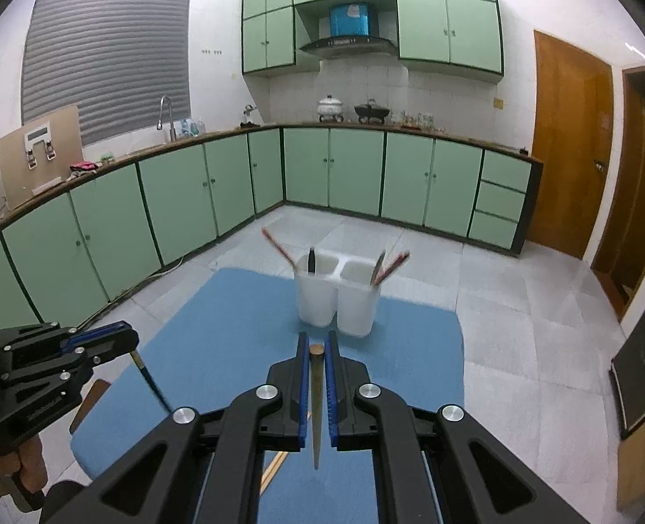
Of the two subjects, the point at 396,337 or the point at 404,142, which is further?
the point at 404,142

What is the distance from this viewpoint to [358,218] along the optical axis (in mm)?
2279

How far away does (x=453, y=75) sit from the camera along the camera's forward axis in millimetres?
1698

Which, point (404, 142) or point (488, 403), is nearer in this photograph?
point (488, 403)

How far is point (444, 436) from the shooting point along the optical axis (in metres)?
0.056

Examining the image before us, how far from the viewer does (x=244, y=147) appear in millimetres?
1891

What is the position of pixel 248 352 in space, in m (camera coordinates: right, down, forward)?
(-0.131, 0.161, 0.447)

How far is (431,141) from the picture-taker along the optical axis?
1.690m

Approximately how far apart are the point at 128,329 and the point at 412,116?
2.359 meters

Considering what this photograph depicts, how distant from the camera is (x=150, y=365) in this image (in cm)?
40.0

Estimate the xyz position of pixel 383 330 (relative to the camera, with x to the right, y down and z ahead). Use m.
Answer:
(0.118, 0.131, 0.495)

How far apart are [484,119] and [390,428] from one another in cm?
257.6

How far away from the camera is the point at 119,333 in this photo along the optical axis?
0.143 meters

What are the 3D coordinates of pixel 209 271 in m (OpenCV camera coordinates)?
(-0.705, 0.055, 1.583)

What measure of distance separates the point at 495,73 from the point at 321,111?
153.0 cm

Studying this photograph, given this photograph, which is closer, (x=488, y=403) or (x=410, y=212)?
(x=488, y=403)

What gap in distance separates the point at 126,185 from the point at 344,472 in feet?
5.165

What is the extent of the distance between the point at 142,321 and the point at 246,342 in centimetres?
108.9

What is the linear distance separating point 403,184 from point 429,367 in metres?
1.784

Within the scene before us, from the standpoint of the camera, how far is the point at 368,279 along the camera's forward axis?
1.524ft

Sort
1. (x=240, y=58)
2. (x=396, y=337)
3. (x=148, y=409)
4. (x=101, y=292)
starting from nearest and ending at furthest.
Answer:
(x=148, y=409) < (x=396, y=337) < (x=101, y=292) < (x=240, y=58)

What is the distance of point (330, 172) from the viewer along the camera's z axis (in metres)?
2.208

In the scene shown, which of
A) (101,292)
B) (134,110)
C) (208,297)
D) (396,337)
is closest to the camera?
(396,337)
